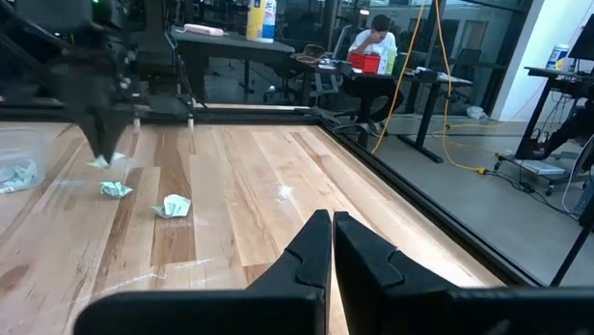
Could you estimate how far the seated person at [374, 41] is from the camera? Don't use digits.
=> two hundred sixty-one centimetres
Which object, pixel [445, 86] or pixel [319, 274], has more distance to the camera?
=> pixel [445, 86]
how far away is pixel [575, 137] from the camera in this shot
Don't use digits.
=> two hundred sixty-seven centimetres
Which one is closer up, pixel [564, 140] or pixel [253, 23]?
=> pixel [253, 23]
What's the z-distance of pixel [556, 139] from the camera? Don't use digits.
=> two hundred seventy-eight centimetres
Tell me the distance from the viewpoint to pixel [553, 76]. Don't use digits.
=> two hundred seventy centimetres
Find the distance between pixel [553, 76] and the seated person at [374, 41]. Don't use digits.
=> one hundred sixty-five centimetres
